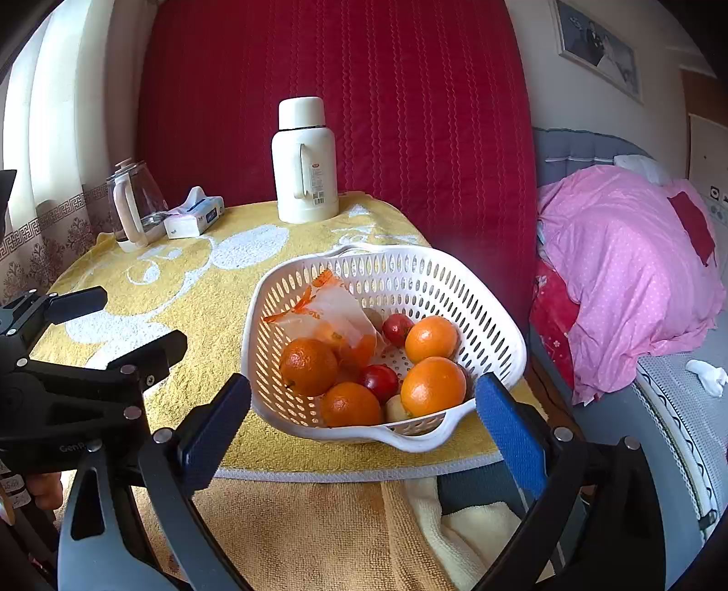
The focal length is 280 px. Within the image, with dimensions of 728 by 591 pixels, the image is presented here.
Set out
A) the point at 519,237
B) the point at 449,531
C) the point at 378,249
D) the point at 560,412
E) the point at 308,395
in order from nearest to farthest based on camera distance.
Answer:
1. the point at 449,531
2. the point at 308,395
3. the point at 378,249
4. the point at 560,412
5. the point at 519,237

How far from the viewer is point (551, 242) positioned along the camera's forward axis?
104.5cm

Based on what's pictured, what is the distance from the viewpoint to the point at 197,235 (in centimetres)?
49.6

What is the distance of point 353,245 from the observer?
10.04 inches

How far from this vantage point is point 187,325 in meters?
0.275

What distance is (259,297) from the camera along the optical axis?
195 millimetres

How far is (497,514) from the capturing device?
109mm

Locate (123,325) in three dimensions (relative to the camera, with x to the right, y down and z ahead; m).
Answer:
(-0.320, 0.039, 0.270)

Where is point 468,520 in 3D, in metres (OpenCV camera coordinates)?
(0.058, 0.124, 0.110)

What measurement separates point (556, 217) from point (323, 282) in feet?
4.212

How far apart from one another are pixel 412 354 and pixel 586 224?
3.568 feet

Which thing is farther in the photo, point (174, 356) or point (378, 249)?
point (378, 249)

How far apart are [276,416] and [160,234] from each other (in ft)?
2.005

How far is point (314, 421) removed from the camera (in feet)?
0.529

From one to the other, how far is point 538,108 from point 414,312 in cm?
156.6

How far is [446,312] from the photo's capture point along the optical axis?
0.236 metres

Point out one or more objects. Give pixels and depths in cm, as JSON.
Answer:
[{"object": "white basket", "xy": [455, 291], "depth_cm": 22.9}, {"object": "thin plastic bag", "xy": [332, 314], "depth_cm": 20.0}]

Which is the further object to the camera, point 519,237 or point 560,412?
point 519,237
